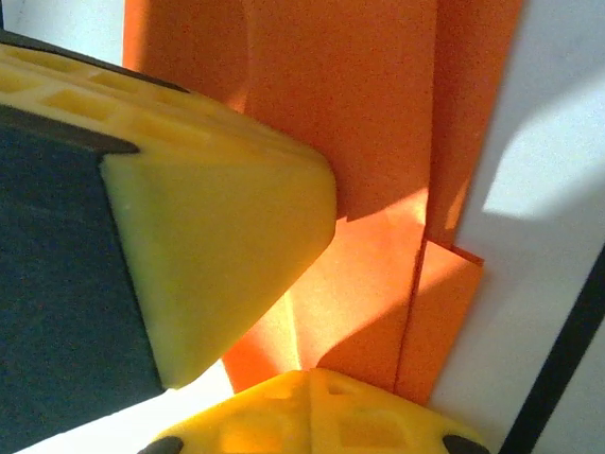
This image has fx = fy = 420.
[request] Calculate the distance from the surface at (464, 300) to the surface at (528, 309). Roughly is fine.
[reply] Approximately 9 mm.
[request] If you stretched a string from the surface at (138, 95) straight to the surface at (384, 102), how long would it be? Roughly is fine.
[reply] Around 40 mm, point to point.
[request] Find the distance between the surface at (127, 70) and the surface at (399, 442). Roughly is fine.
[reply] ~85 mm
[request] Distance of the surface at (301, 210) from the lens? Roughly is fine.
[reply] About 66 mm.
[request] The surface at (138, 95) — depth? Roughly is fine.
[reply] Approximately 69 mm.
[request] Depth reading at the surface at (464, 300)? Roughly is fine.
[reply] Close to 67 mm.
